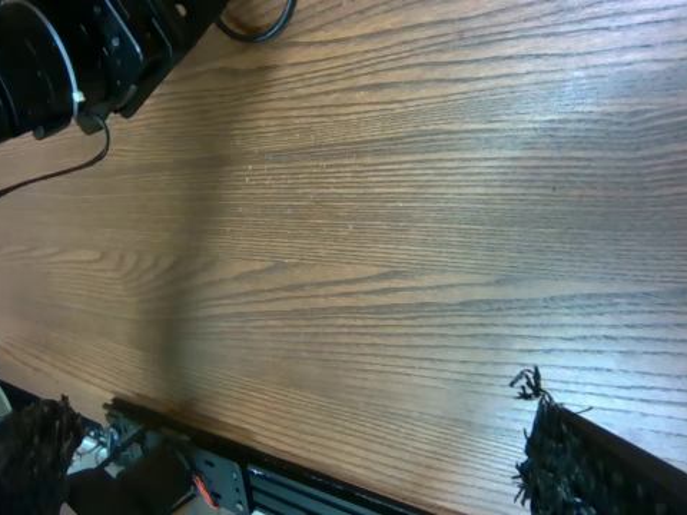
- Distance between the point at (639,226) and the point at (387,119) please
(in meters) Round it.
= 0.15
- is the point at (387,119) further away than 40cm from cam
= no
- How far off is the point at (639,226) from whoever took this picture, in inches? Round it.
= 10
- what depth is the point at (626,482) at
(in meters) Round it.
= 0.07
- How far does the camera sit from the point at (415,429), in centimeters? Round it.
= 36
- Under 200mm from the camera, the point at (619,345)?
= no
